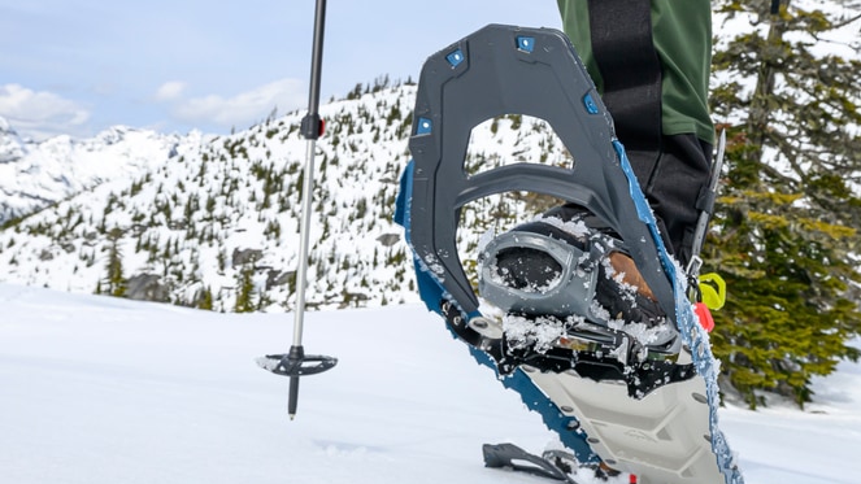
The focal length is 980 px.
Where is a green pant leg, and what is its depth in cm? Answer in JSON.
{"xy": [669, 17], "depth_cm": 84.5}
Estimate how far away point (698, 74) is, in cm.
86.7
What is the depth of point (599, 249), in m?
0.796
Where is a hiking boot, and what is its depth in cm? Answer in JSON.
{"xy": [572, 278], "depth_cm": 78.9}
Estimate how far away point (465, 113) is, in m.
0.860
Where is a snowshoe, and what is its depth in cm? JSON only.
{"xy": [565, 270], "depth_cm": 78.7}
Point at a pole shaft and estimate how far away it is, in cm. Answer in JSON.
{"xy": [316, 46], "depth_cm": 145.0}
